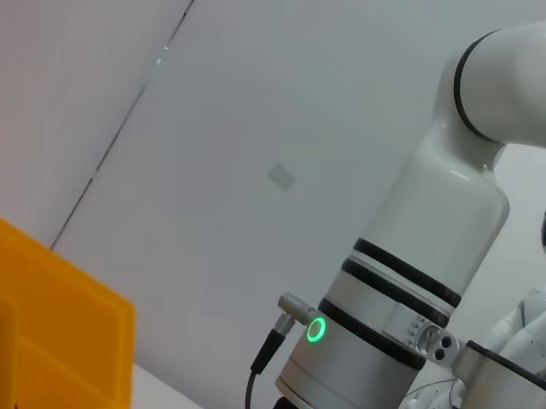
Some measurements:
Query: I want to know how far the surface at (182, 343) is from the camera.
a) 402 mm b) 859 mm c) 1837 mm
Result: b)
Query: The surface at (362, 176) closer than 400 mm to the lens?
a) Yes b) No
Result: b)
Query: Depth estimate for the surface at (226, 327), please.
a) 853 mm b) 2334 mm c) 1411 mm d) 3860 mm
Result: a)
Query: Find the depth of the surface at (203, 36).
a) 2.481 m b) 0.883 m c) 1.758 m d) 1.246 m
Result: b)
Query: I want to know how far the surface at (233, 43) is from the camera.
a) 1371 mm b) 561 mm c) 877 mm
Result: c)
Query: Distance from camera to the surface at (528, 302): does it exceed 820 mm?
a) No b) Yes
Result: b)
